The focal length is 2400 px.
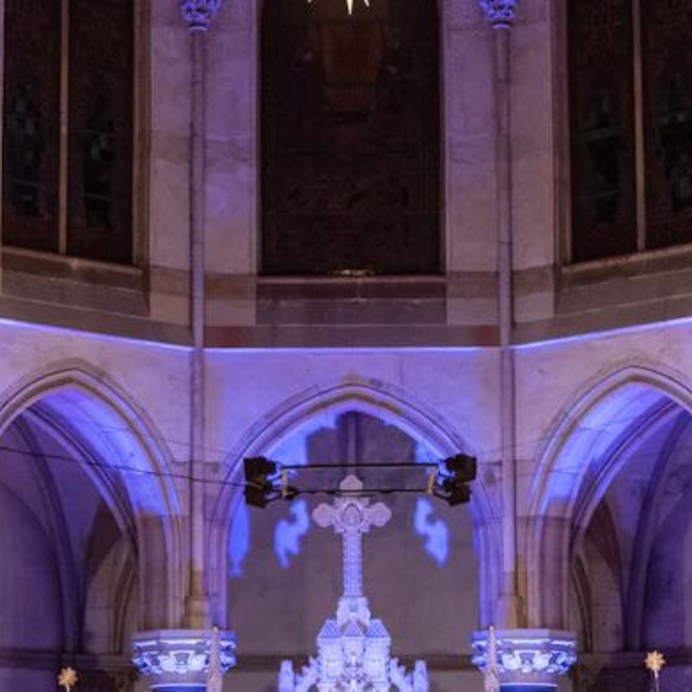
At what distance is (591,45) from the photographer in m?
26.9

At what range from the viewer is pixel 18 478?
94.4 feet

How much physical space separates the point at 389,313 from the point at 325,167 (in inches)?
73.7

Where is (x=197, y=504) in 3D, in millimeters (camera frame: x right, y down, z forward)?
(-1620, 1737, 26274)

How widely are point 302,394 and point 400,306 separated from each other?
1.49 meters

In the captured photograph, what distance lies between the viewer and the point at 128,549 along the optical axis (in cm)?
2914

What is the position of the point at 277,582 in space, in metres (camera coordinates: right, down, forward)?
(-0.84, 2.90, 29.49)

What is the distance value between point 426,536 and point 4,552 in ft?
16.8

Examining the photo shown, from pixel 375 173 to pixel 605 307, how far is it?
3.24 meters

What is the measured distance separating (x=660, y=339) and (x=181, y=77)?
6.15 metres

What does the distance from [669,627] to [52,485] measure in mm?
7573

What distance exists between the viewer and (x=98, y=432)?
26270 millimetres

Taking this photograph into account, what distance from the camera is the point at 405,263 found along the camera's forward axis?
27.1 metres

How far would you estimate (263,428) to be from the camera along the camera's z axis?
1043 inches

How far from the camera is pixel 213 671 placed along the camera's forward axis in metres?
25.7

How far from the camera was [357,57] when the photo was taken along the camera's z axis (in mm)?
27538

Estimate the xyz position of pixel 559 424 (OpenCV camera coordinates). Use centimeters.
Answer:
(231, 85, 2612)

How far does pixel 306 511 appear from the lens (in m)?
29.3
